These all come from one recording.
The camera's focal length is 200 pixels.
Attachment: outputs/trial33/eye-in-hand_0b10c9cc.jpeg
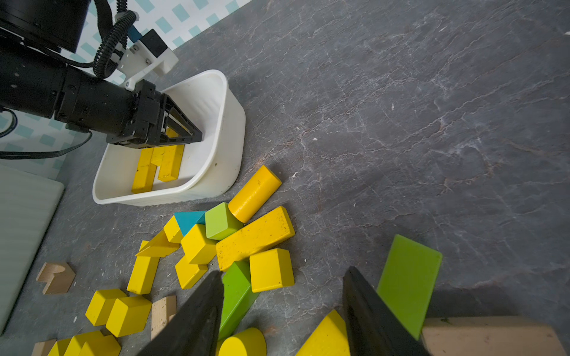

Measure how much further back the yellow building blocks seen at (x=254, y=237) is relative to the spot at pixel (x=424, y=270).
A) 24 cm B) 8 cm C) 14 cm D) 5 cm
B
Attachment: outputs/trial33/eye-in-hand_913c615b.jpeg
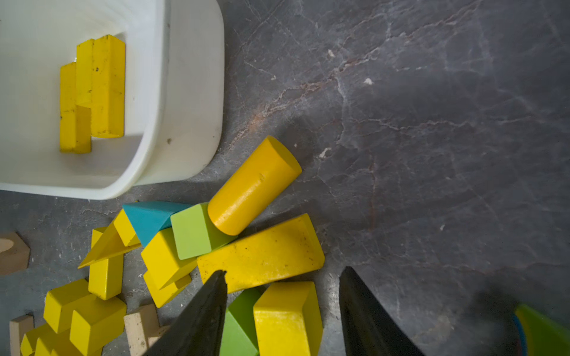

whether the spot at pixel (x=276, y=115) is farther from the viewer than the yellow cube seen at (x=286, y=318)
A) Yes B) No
A
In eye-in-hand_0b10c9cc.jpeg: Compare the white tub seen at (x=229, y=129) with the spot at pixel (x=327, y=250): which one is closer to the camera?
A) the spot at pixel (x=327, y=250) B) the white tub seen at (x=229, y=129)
A
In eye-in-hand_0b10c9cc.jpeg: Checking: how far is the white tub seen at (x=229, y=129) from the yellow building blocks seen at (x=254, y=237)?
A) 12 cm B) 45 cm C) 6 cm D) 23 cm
A
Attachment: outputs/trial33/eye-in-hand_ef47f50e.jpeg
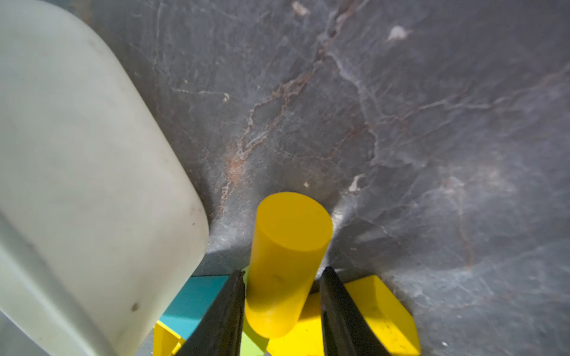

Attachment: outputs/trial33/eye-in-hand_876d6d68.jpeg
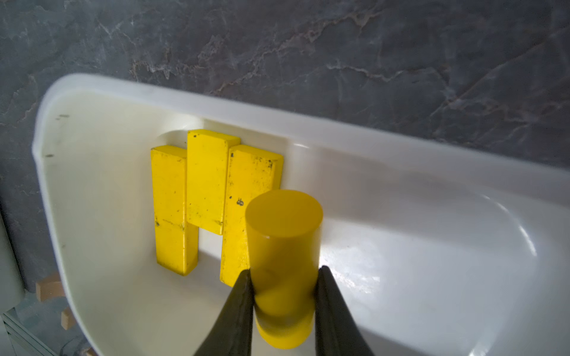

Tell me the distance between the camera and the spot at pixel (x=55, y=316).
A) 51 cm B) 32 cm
B
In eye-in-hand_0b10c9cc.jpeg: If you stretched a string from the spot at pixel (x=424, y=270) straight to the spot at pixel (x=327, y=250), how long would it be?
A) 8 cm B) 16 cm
A
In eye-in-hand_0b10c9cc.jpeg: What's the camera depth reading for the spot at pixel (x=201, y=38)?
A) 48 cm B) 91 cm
A
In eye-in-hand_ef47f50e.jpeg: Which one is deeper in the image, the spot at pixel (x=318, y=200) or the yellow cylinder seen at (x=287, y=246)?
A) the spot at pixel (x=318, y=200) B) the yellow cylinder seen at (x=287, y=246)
A
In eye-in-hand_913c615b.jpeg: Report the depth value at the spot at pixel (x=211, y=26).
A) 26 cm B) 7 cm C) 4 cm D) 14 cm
D
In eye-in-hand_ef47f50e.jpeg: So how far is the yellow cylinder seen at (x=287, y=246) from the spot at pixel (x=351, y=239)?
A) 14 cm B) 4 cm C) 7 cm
B
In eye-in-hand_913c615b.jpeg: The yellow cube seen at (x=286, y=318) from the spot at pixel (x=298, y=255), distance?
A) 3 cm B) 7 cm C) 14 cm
A
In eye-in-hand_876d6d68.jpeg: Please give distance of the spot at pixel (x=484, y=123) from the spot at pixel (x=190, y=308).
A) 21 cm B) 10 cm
A
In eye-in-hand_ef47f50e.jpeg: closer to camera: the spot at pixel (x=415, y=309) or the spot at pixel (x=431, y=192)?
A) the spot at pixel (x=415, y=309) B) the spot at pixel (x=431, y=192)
B
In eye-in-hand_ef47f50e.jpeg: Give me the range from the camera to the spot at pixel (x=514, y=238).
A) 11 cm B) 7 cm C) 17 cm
B
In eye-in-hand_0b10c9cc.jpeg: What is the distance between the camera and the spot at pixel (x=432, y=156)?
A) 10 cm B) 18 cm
B
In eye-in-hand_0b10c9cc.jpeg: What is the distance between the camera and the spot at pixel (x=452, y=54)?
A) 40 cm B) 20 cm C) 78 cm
B
